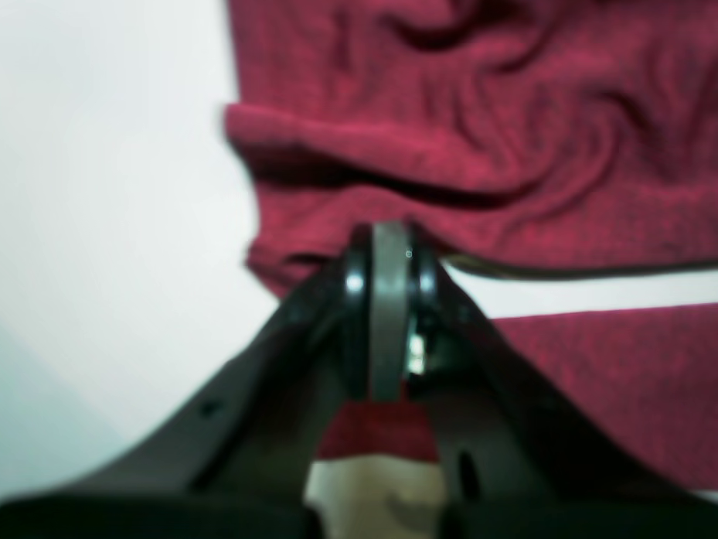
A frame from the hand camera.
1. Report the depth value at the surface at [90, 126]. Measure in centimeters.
approx. 15.6 cm
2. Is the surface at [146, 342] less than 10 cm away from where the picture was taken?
nope
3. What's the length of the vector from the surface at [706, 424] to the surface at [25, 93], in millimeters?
approx. 270 mm
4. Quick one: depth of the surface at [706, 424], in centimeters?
approx. 13.7 cm
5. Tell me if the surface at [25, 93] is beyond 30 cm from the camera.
nope
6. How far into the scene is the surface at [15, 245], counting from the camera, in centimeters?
approx. 17.6 cm
